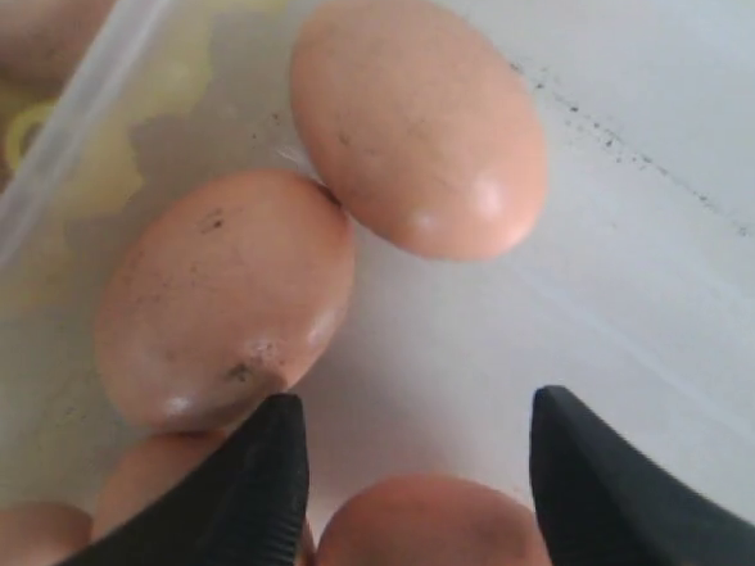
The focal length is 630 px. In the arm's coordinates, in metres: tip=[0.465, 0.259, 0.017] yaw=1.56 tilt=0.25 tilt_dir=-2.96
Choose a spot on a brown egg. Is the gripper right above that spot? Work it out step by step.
Brown egg: pixel (224, 304)
Spot straight below the gripper: (419, 382)
Gap right in the picture ≈ -0.035 m
Gap up in the picture ≈ 0.026 m
Picture right, in the arm's axes = (cos(yaw), sin(yaw)) = (cos(1.56), sin(1.56)) = (0.011, 1.000)
Picture up, in the arm's axes = (-sin(yaw), cos(yaw)) = (-1.000, 0.011)
Move = gap right × picture right + gap up × picture up = -0.035 × (0.011, 1.000) + 0.026 × (-1.000, 0.011) = (-0.026, -0.035) m
Target = tip + move = (0.465, 0.259) + (-0.026, -0.035) = (0.439, 0.224) m
Distance to move = √((-0.026)² + (-0.035)²) = 0.044 m
Lined up (within 0.02 m)? 0.044 ≥ 0.02, so no
